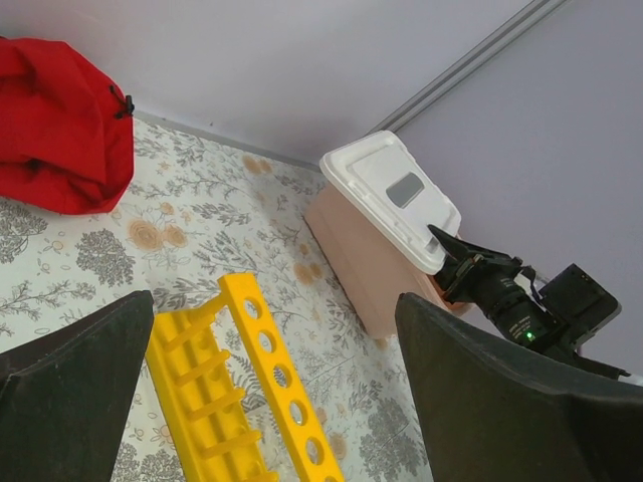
the cloth near [38, 109] left-right offset from the jaws: left: 21 cm
left or right from the gripper to the yellow rack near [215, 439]: left
fingertip plane to the yellow rack: 3 cm
